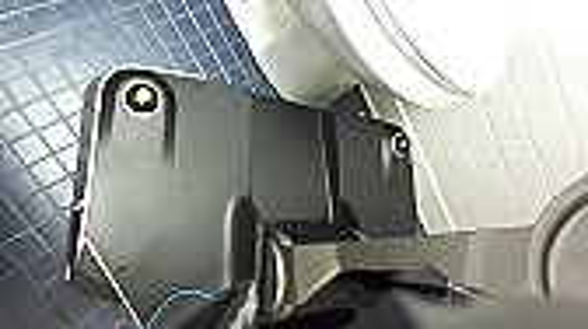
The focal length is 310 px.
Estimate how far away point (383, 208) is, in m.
0.653
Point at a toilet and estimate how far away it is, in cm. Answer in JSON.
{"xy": [418, 47], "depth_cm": 48.9}
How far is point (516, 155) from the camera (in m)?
0.812
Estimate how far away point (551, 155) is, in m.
0.752
